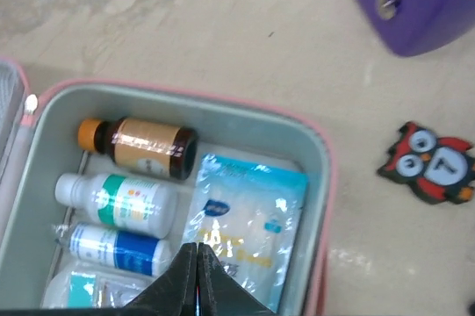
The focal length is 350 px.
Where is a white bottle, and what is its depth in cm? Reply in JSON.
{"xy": [134, 204], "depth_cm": 27.1}
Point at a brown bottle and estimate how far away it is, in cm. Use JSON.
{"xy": [157, 149], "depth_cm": 27.6}
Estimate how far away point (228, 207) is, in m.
0.294
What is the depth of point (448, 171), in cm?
27.2
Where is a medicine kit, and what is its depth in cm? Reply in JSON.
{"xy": [13, 164], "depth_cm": 25.7}
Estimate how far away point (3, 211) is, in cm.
25.6
